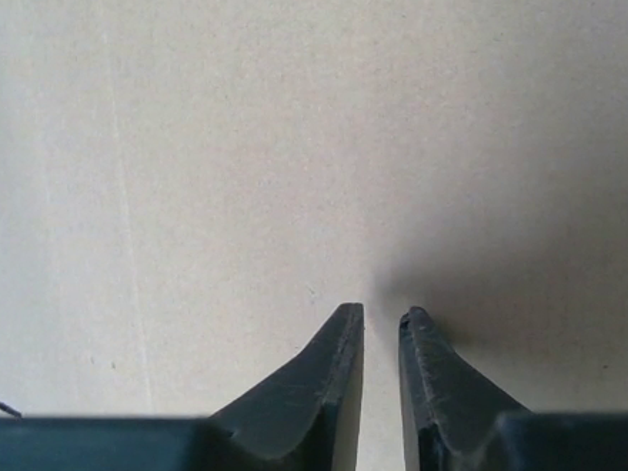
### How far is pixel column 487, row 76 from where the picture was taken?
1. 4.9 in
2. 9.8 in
1.

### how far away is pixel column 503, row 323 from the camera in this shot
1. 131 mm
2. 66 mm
1.

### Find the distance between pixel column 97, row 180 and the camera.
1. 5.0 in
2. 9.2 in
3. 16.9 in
2.

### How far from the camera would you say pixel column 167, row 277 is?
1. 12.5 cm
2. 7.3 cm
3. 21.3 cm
3.

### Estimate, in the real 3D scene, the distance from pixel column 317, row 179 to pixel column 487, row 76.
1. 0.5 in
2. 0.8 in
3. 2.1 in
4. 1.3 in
3.

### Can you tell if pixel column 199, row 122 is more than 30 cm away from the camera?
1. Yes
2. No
2.

